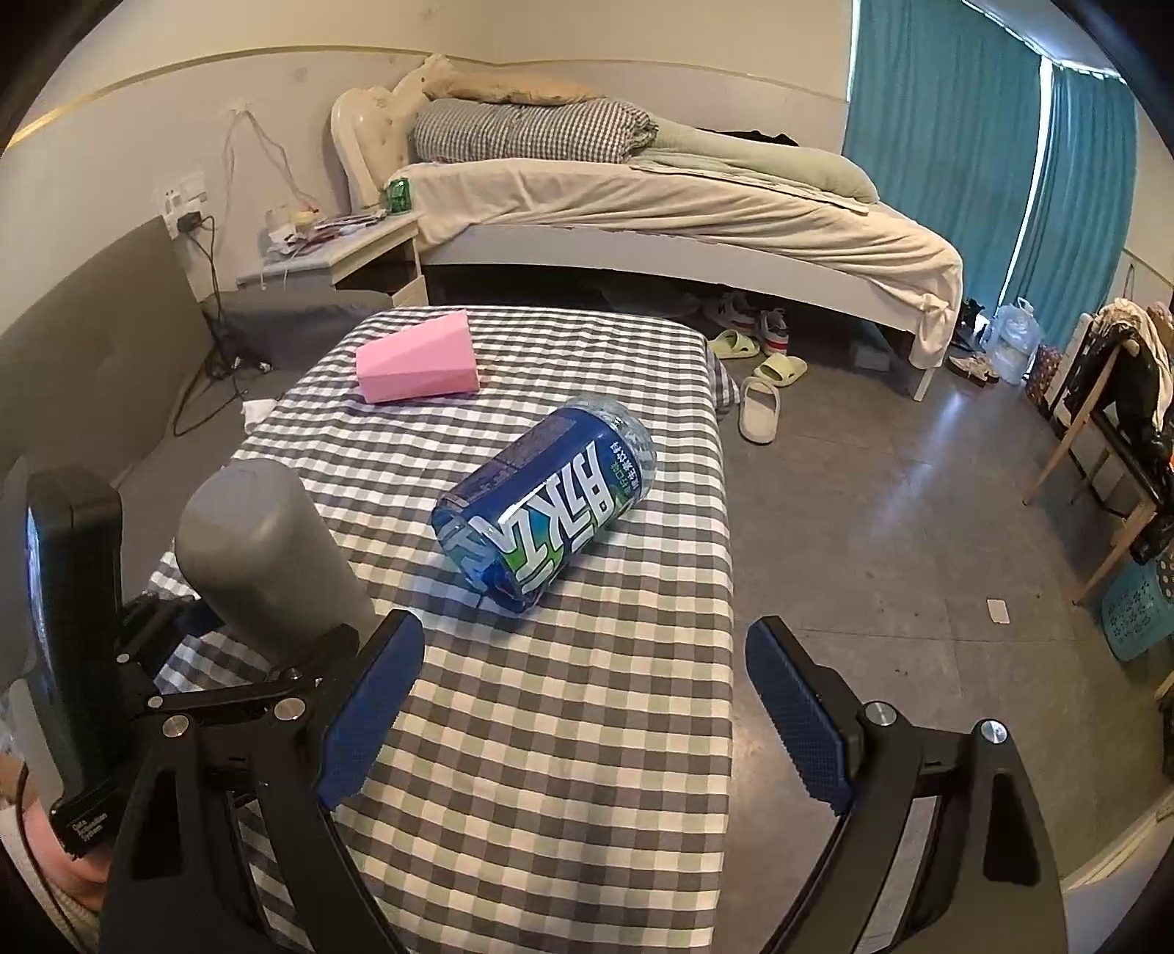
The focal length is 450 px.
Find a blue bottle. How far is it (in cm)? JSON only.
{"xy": [547, 514], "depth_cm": 19.9}
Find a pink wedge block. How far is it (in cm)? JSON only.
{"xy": [419, 360], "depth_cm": 32.2}
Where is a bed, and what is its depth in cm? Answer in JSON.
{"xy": [661, 199], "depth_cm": 111.7}
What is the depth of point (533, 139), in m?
1.155
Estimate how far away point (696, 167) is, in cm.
127.4
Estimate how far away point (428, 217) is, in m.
1.225
